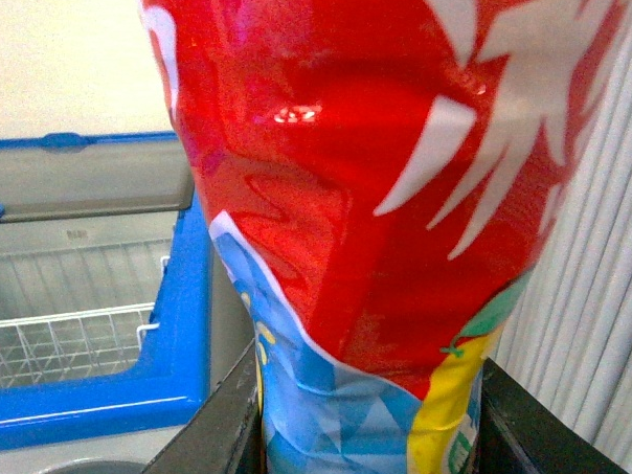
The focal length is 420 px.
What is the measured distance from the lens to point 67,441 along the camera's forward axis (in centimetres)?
28.6

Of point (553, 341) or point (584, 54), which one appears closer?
point (584, 54)

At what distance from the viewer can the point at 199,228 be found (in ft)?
1.542

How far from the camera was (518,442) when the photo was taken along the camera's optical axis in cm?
6.8

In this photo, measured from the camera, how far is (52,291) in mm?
807

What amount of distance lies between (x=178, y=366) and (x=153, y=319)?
0.063 m

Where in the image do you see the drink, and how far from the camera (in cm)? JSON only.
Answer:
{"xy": [343, 175], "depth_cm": 5.1}

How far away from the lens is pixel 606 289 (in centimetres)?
49.2

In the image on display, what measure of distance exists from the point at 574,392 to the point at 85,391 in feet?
1.948

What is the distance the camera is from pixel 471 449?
0.072 meters

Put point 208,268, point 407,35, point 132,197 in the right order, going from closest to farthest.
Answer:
point 407,35 → point 208,268 → point 132,197

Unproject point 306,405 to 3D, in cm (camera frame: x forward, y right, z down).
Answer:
(6.4, -0.2, 2.6)

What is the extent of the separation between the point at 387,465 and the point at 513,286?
0.034 metres

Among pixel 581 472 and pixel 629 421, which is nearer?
pixel 581 472

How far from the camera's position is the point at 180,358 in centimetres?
31.7

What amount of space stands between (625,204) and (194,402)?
48.7 cm

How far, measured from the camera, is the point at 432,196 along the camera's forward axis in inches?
2.05

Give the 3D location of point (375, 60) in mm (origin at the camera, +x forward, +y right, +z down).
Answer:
(47, 7, -20)
